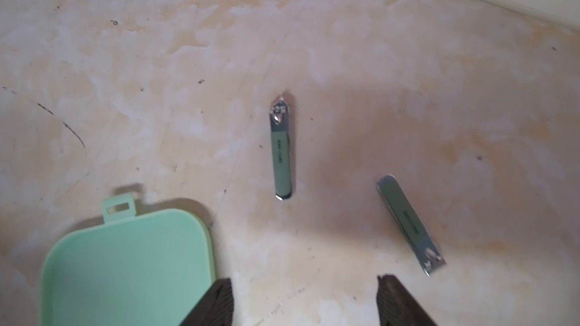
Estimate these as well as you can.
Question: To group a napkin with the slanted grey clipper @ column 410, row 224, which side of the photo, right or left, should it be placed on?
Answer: right

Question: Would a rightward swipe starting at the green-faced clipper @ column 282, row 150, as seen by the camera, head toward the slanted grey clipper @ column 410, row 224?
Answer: yes

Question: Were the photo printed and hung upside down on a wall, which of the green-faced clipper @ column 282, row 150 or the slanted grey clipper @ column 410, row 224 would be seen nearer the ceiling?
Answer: the slanted grey clipper

